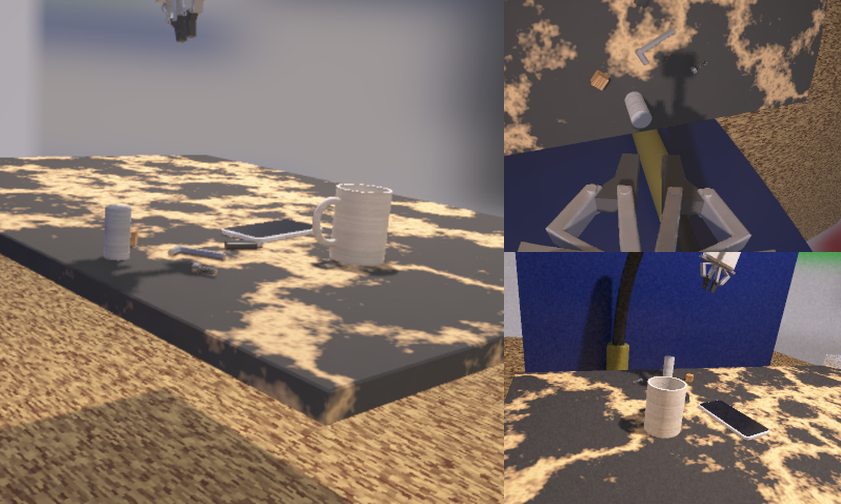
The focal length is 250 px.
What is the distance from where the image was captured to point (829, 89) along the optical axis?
186.8 centimetres

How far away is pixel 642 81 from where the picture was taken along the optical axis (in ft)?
1.290

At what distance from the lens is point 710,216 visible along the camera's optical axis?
10.5cm

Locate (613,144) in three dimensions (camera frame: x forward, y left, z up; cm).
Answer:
(96.6, 23.3, -7.4)

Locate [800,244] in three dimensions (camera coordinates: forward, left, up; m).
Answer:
(0.604, -0.378, -0.339)

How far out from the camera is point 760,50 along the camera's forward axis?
1.409ft

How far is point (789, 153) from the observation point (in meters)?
2.160

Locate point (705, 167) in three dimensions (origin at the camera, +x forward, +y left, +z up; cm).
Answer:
(87.0, -11.8, -14.6)

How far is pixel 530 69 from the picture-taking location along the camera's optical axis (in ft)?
1.049

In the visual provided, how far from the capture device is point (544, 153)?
2.988 ft

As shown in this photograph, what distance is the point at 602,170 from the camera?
33.38 inches

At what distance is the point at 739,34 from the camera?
39.9 cm
